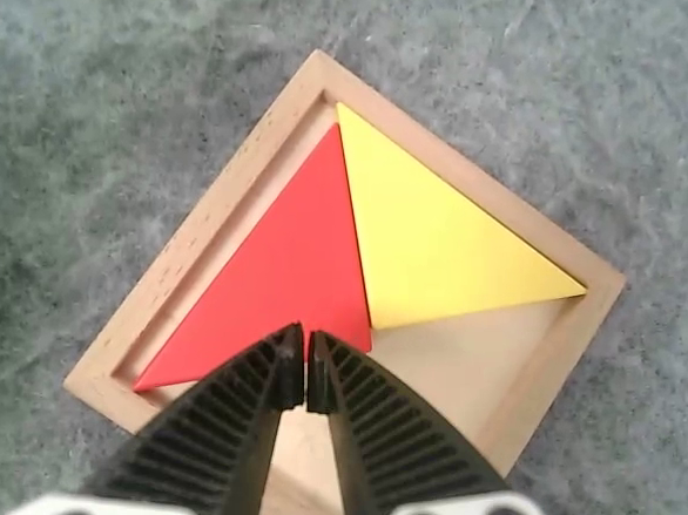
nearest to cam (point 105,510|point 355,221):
point 105,510
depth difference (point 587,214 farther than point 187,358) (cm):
3.0
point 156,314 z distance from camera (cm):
15.2
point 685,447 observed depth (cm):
17.9
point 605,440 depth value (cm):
17.6
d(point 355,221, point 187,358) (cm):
6.2
